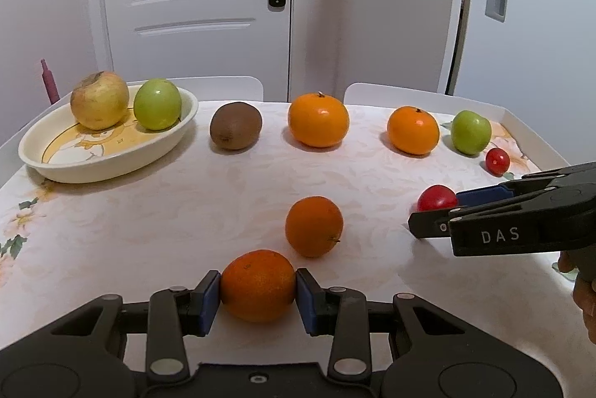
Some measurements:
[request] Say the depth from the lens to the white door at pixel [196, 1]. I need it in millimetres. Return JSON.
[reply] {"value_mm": 1002}
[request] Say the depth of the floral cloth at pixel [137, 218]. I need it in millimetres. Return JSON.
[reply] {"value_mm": 223}
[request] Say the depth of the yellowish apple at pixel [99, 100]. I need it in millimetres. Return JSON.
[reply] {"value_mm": 293}
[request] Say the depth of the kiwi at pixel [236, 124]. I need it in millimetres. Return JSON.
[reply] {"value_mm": 282}
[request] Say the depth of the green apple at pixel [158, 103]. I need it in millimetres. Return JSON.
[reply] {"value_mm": 298}
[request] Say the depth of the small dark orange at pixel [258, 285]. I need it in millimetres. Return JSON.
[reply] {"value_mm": 135}
